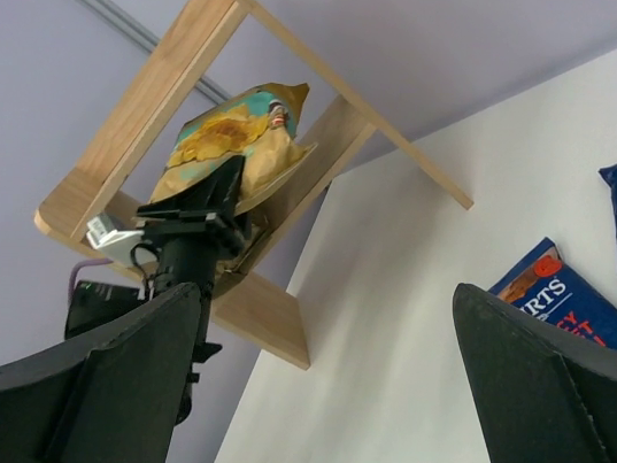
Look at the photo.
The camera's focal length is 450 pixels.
Seen from the camera, pixel (432, 224) lies at a depth of 72.4 centimeters.
In this image, the depth of pixel (477, 232) is roughly 63.3 centimeters.
The estimated distance from pixel (234, 265) to pixel (477, 232) is 34.7 centimeters.
From where the picture was taken, pixel (234, 265) is about 63.4 centimeters away.
Pixel (283, 232) has a depth from the camera of 64.1 centimeters.
Between pixel (164, 200) and pixel (21, 26), the one more in the foreground is pixel (164, 200).
The 3D distance between pixel (283, 232) and pixel (331, 161) comes to 12.1 centimeters.
